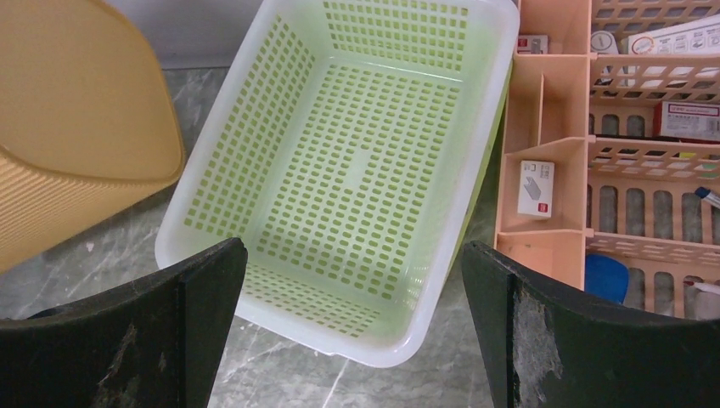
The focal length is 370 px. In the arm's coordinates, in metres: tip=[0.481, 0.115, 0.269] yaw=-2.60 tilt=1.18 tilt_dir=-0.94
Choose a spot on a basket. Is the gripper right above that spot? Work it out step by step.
Basket: pixel (336, 170)
Going straight down, the gripper lands at: (409, 286)
Error right in the image ≈ -0.084 m
Error up in the image ≈ 0.137 m
Image right, in the arm's axes = (cos(yaw), sin(yaw)) = (cos(-2.60), sin(-2.60)) = (-0.857, -0.516)
Image up, in the arm's axes = (-sin(yaw), cos(yaw)) = (0.516, -0.857)
Move = error right · image right + error up · image up = -0.084 · (-0.857, -0.516) + 0.137 · (0.516, -0.857) = (0.143, -0.074) m
New position = tip + move = (0.481, 0.115) + (0.143, -0.074) = (0.624, 0.041) m
Distance to move = √(0.143² + (-0.074)²) = 0.161 m
Lined up (within 0.02 m)? 0.161 ≥ 0.02, so no
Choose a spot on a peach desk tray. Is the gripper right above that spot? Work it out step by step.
Peach desk tray: pixel (91, 142)
Going straight down, the gripper lands at: (409, 286)
Error right in the image ≈ -0.240 m
Error up in the image ≈ 0.108 m
Image right, in the arm's axes = (cos(yaw), sin(yaw)) = (cos(-2.60), sin(-2.60)) = (-0.857, -0.516)
Image up, in the arm's axes = (-sin(yaw), cos(yaw)) = (0.516, -0.857)
Move = error right · image right + error up · image up = -0.240 · (-0.857, -0.516) + 0.108 · (0.516, -0.857) = (0.261, 0.031) m
New position = tip + move = (0.481, 0.115) + (0.261, 0.031) = (0.742, 0.146) m
Distance to move = √(0.261² + 0.031²) = 0.263 m
Lined up (within 0.02 m)? 0.263 ≥ 0.02, so no
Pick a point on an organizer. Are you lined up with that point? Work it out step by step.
Organizer: pixel (576, 95)
Going straight down, the gripper lands at: (409, 286)
Error right in the image ≈ 0.163 m
Error up in the image ≈ 0.168 m
Image right, in the arm's axes = (cos(yaw), sin(yaw)) = (cos(-2.60), sin(-2.60)) = (-0.857, -0.516)
Image up, in the arm's axes = (-sin(yaw), cos(yaw)) = (0.516, -0.857)
Move = error right · image right + error up · image up = 0.163 · (-0.857, -0.516) + 0.168 · (0.516, -0.857) = (-0.053, -0.228) m
New position = tip + move = (0.481, 0.115) + (-0.053, -0.228) = (0.428, -0.113) m
Distance to move = √((-0.053)² + (-0.228)²) = 0.234 m
Lined up (within 0.02 m)? 0.234 ≥ 0.02, so no
